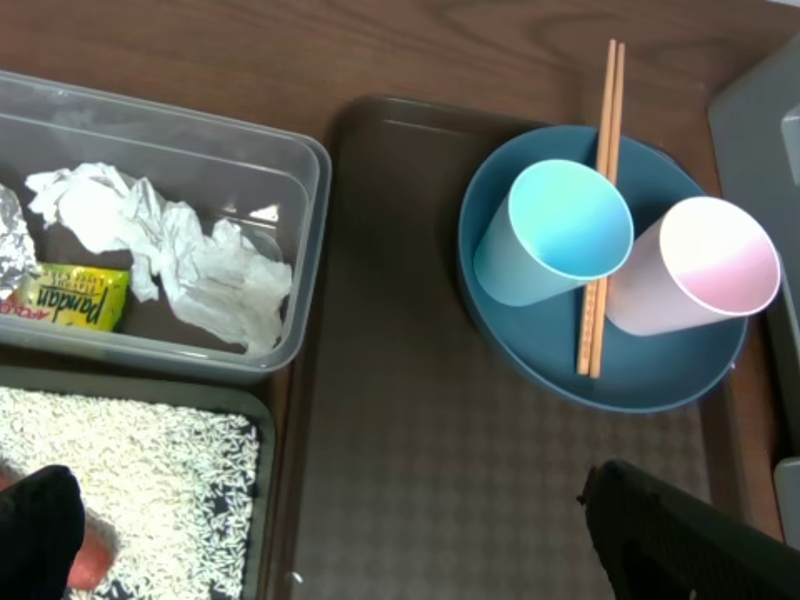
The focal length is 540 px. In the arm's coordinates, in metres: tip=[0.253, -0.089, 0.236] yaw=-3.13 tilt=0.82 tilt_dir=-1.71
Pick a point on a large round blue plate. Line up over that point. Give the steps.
Large round blue plate: pixel (662, 369)
Spot straight below the gripper: (262, 497)
Gap right in the image ≈ 0.261 m
Gap up in the image ≈ 0.081 m
Image right, in the arm's axes = (cos(yaw), sin(yaw)) = (cos(-3.13), sin(-3.13)) = (-1.000, -0.012)
Image up, in the arm's axes = (-sin(yaw), cos(yaw)) = (0.012, -1.000)
Move = gap right × image right + gap up × image up = 0.261 × (-1.000, -0.012) + 0.081 × (0.012, -1.000) = (-0.260, -0.084) m
Goal = tip + move = (0.253, -0.089) + (-0.260, -0.084) = (-0.007, -0.173) m
Distance to move = √((-0.260)² + (-0.084)²) = 0.273 m
Lined up to begin with (within 0.02 m)? 0.273 ≥ 0.02, so no
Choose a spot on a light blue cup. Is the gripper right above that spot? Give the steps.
Light blue cup: pixel (557, 240)
Spot straight below the gripper: (262, 497)
Gap right in the image ≈ 0.185 m
Gap up in the image ≈ 0.161 m
Image right, in the arm's axes = (cos(yaw), sin(yaw)) = (cos(-3.13), sin(-3.13)) = (-1.000, -0.012)
Image up, in the arm's axes = (-sin(yaw), cos(yaw)) = (0.012, -1.000)
Move = gap right × image right + gap up × image up = 0.185 × (-1.000, -0.012) + 0.161 × (0.012, -1.000) = (-0.183, -0.163) m
Goal = tip + move = (0.253, -0.089) + (-0.183, -0.163) = (0.070, -0.252) m
Distance to move = √((-0.183)² + (-0.163)²) = 0.245 m
Lined up (within 0.02 m)? 0.245 ≥ 0.02, so no
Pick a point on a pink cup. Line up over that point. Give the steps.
Pink cup: pixel (699, 277)
Spot straight below the gripper: (262, 497)
Gap right in the image ≈ 0.281 m
Gap up in the image ≈ 0.139 m
Image right, in the arm's axes = (cos(yaw), sin(yaw)) = (cos(-3.13), sin(-3.13)) = (-1.000, -0.012)
Image up, in the arm's axes = (-sin(yaw), cos(yaw)) = (0.012, -1.000)
Move = gap right × image right + gap up × image up = 0.281 × (-1.000, -0.012) + 0.139 × (0.012, -1.000) = (-0.279, -0.142) m
Goal = tip + move = (0.253, -0.089) + (-0.279, -0.142) = (-0.026, -0.231) m
Distance to move = √((-0.279)² + (-0.142)²) = 0.313 m
Lined up to begin with (within 0.02 m)? 0.313 ≥ 0.02, so no
